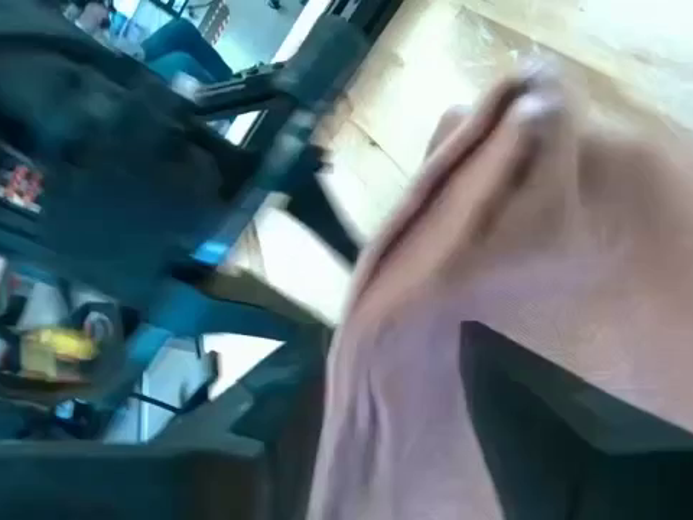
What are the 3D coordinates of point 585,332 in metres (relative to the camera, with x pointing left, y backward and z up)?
(-0.077, -0.149, -0.024)

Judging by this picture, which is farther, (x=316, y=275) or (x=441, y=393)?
(x=316, y=275)

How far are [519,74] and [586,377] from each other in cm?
13.5

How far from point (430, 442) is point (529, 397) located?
0.421 feet

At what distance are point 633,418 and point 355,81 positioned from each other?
0.312m

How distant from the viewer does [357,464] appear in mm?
210

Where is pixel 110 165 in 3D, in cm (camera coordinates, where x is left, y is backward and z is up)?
(6.7, -13.4, 2.7)

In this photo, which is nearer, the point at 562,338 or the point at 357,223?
the point at 562,338

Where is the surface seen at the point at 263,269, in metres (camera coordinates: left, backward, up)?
(0.061, -0.347, -0.007)

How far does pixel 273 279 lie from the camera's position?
13.02 inches

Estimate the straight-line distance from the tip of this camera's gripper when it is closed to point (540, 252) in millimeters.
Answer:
90

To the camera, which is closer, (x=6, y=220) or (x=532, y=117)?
(x=6, y=220)

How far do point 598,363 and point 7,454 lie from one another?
15.0cm

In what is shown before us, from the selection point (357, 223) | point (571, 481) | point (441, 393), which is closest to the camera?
point (571, 481)

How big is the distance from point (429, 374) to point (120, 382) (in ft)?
0.409

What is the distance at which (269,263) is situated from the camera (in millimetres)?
344

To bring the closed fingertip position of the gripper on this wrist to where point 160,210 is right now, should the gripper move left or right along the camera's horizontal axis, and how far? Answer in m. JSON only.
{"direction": "left", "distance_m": 0.071}

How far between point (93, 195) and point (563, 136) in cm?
16.7

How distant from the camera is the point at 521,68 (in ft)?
0.681

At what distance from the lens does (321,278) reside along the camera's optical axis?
285 millimetres

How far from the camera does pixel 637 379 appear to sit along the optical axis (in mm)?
132

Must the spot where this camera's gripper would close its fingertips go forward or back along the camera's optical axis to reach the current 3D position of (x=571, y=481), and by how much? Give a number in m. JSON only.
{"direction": "back", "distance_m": 0.048}

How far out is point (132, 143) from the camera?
0.135 metres

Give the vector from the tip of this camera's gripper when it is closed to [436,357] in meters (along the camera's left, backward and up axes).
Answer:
(-0.026, -0.094, -0.023)

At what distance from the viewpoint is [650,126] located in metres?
0.154

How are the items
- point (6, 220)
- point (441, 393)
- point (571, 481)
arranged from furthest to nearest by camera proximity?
point (441, 393) > point (6, 220) > point (571, 481)

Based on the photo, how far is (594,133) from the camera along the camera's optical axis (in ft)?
0.555
